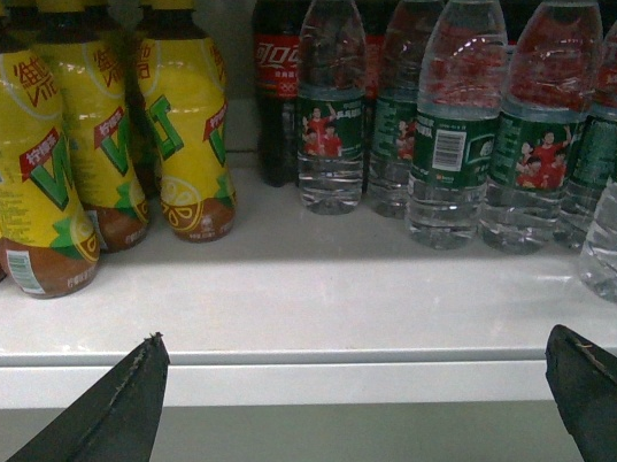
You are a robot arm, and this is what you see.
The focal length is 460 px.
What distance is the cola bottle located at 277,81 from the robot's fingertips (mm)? approx 408 mm
